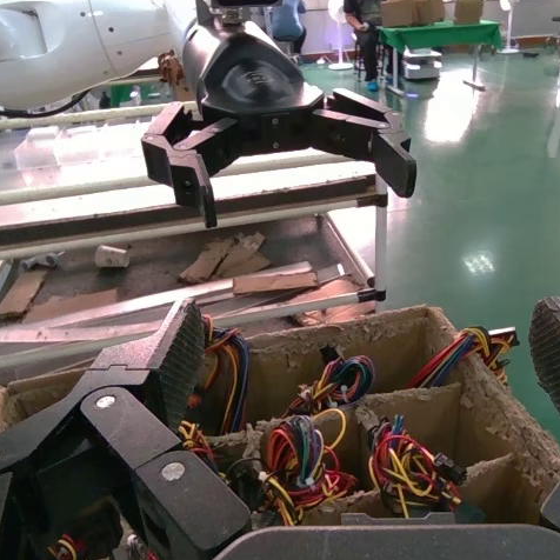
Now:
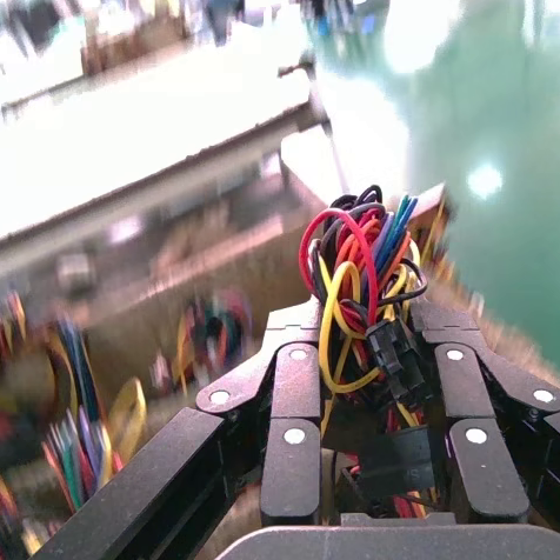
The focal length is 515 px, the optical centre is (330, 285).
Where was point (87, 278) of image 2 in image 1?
[121, 261]
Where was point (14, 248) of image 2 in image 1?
[96, 231]
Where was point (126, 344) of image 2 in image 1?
[268, 359]
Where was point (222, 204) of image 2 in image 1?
[258, 229]
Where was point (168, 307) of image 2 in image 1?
[304, 342]
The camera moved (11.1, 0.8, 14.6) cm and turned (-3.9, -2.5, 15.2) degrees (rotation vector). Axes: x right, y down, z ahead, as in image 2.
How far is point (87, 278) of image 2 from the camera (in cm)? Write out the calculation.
In image 1: (121, 261)
Lens distortion: small
Corrected for the turn = (121, 261) rotated by (3.9, 2.5, -15.2) degrees = (143, 279)
Disparity in x = 143 - 87 = 56 px
Pixels from centre = 143 - 330 = -187 px
Depth = (focal length * move right - pixels from centre * move ahead) / disparity = (515 * 11.1 - (-187) * 14.6) / 56 = (5716.5 - (-2730.2)) / 56 = 8446.7 / 56 = 150.8 cm
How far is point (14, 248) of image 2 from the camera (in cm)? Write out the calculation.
In image 1: (96, 231)
Lens distortion: small
Corrected for the turn = (96, 231) rotated by (3.9, 2.5, -15.2) degrees = (111, 257)
Disparity in x = 111 - 14 = 97 px
Pixels from centre = 111 - 330 = -219 px
Depth = (focal length * move right - pixels from centre * move ahead) / disparity = (515 * 11.1 - (-219) * 14.6) / 97 = (5716.5 - (-3197.4)) / 97 = 8913.9 / 97 = 91.9 cm
